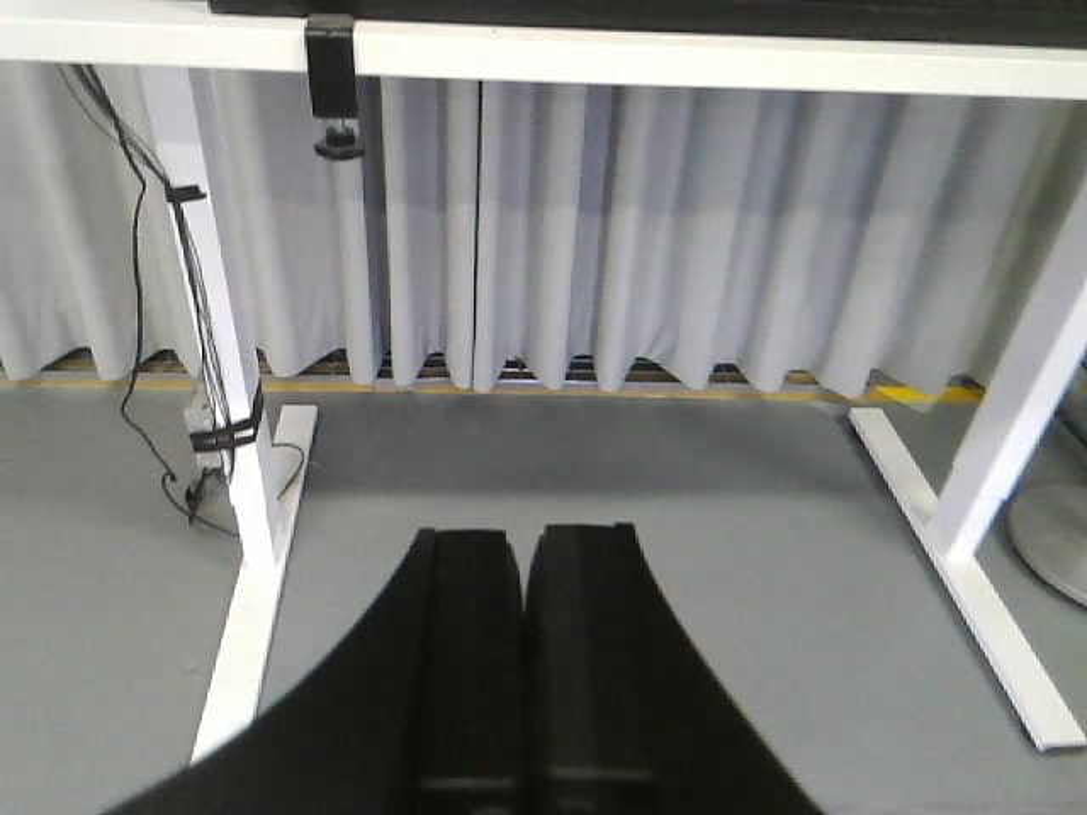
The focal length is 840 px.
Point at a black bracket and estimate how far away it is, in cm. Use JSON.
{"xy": [330, 33], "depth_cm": 54.1}
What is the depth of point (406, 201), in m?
1.372
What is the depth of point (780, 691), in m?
1.127
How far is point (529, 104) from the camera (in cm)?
130.7
